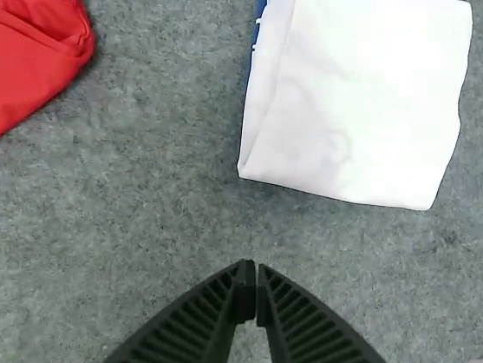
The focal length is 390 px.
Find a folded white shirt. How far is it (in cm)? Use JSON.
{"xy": [361, 96], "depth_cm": 26.7}
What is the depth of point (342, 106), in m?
0.263
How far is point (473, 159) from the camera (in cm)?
33.7
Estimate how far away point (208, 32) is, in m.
0.300
